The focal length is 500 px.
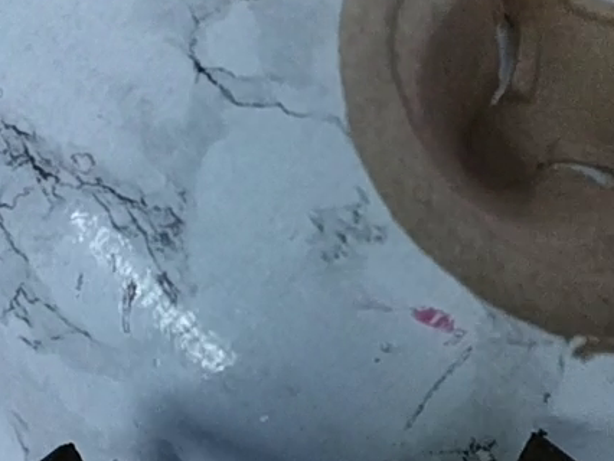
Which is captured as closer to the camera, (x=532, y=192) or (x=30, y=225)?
(x=532, y=192)

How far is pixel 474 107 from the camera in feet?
0.319

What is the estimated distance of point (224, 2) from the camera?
0.112m

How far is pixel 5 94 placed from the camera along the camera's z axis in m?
0.121

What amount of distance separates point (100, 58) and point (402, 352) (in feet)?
0.339

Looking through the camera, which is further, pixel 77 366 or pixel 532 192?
pixel 77 366

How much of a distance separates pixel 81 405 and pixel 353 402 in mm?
69

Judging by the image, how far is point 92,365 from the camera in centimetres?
11.3

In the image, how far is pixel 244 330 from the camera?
0.107 metres

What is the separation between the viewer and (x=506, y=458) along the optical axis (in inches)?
3.82

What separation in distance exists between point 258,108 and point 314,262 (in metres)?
0.037

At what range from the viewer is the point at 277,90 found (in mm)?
109

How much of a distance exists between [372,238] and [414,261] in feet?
0.033

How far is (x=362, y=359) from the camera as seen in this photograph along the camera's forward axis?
10.3 cm

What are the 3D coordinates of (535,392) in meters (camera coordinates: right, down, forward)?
(0.050, 0.035, 0.097)

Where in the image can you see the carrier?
(438, 160)

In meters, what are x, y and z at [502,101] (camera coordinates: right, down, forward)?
(0.042, -0.028, 0.100)
